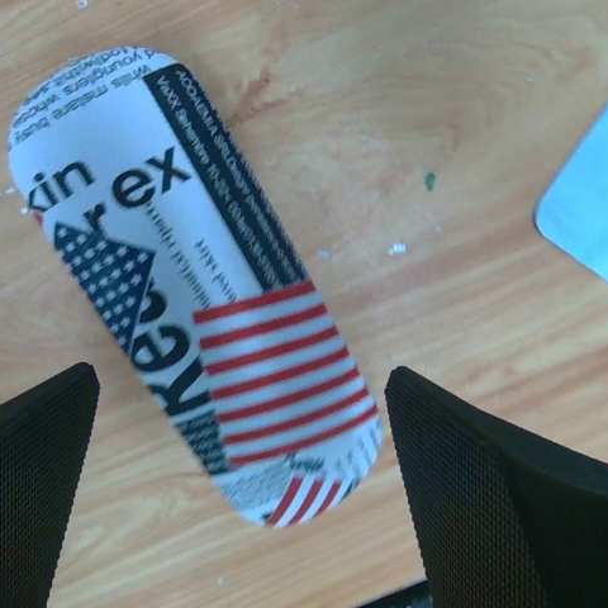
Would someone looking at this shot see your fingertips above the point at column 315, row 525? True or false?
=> True.
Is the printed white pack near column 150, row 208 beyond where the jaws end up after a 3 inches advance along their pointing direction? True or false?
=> false
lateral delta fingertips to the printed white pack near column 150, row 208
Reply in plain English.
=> Laterally, the printed white pack near column 150, row 208 lies away from the gripper tips by 1.0 inches to the left.
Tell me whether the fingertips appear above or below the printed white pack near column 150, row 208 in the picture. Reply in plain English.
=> In the picture, the fingertips are below the printed white pack near column 150, row 208.
